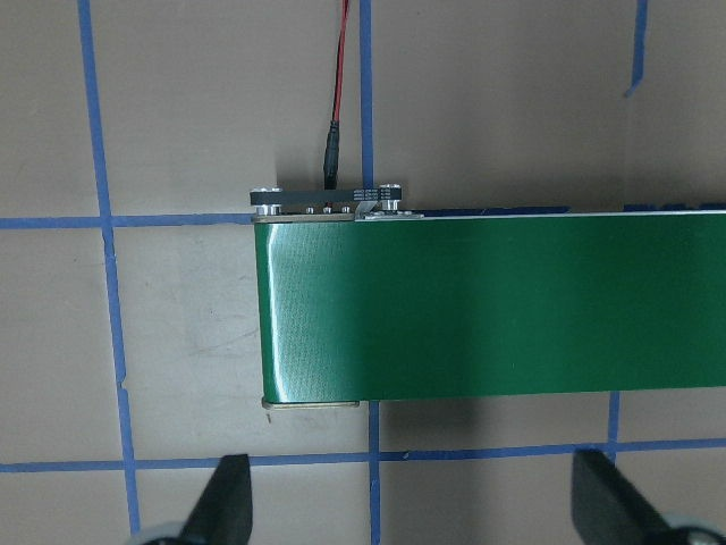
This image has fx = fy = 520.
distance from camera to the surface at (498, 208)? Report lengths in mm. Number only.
489
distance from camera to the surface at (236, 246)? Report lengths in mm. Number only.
486
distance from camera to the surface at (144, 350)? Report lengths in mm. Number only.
499
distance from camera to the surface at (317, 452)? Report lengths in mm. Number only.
523
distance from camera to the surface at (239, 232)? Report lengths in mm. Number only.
484
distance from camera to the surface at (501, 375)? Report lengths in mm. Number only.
439
